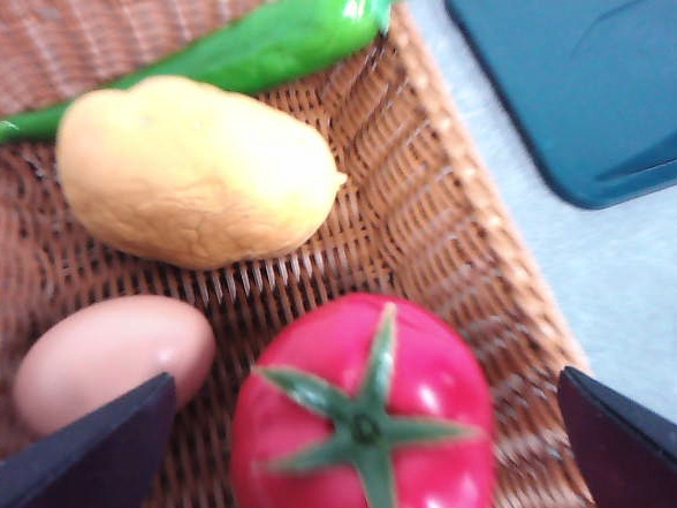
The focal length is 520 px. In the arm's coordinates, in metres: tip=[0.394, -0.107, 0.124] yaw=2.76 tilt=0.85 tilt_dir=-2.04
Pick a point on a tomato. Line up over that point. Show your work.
Tomato: at (367, 424)
Going straight down, the gripper lands at: (367, 398)
Error right in the picture ≈ 0.000 m
Error up in the picture ≈ -0.006 m
Picture right, in the arm's axes = (cos(yaw), sin(yaw)) = (cos(2.76), sin(2.76)) = (-0.928, 0.372)
Picture up, in the arm's axes = (-sin(yaw), cos(yaw)) = (-0.372, -0.928)
Move = error right · picture right + error up · picture up = 0.000 · (-0.928, 0.372) + (-0.006) · (-0.372, -0.928) = (0.002, 0.006) m
Target = tip + move = (0.394, -0.107) + (0.002, 0.006) = (0.396, -0.101) m
Length of the move = √(0.002² + 0.006²) = 0.006 m
Lined up to begin with (within 0.02 m)? 0.006 < 0.02, so yes
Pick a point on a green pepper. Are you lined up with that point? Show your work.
Green pepper: at (267, 40)
Going straight down, the gripper lands at: (367, 398)
Error right in the picture ≈ -0.039 m
Error up in the picture ≈ 0.142 m
Picture right, in the arm's axes = (cos(yaw), sin(yaw)) = (cos(2.76), sin(2.76)) = (-0.928, 0.372)
Picture up, in the arm's axes = (-sin(yaw), cos(yaw)) = (-0.372, -0.928)
Move = error right · picture right + error up · picture up = -0.039 · (-0.928, 0.372) + 0.142 · (-0.372, -0.928) = (-0.017, -0.146) m
Target = tip + move = (0.394, -0.107) + (-0.017, -0.146) = (0.377, -0.253) m
Length of the move = √((-0.017)² + (-0.146)²) = 0.147 m
Lined up (within 0.02 m)? 0.147 ≥ 0.02, so no
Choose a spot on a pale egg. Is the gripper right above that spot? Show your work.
Pale egg: at (113, 357)
Going straight down, the gripper lands at: (367, 398)
Error right in the picture ≈ -0.075 m
Error up in the picture ≈ 0.017 m
Picture right, in the arm's axes = (cos(yaw), sin(yaw)) = (cos(2.76), sin(2.76)) = (-0.928, 0.372)
Picture up, in the arm's axes = (-sin(yaw), cos(yaw)) = (-0.372, -0.928)
Move = error right · picture right + error up · picture up = -0.075 · (-0.928, 0.372) + 0.017 · (-0.372, -0.928) = (0.063, -0.044) m
Target = tip + move = (0.394, -0.107) + (0.063, -0.044) = (0.457, -0.151) m
Length of the move = √(0.063² + (-0.044)²) = 0.077 m
Lined up (within 0.02 m)? 0.077 ≥ 0.02, so no
